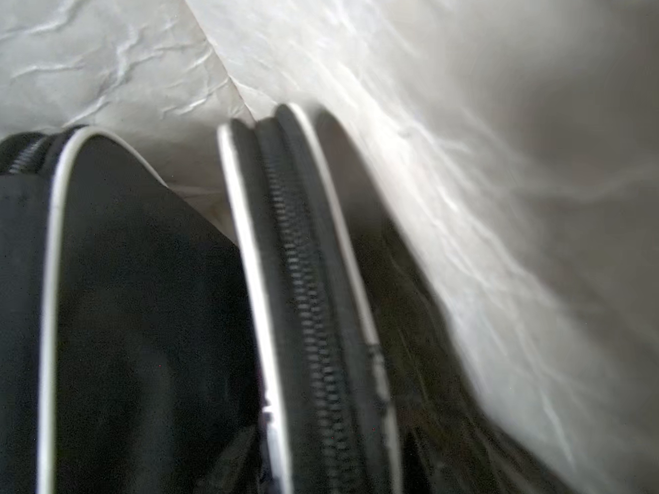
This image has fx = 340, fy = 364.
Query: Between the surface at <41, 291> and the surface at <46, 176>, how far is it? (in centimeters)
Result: 3.3 cm
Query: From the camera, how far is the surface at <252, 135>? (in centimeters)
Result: 7.8 cm
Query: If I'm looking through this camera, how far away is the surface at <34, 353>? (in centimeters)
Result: 8.4 cm
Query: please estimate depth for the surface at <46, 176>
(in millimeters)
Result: 101 mm
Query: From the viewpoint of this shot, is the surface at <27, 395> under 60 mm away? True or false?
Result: false
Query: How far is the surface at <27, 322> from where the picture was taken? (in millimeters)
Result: 85 mm
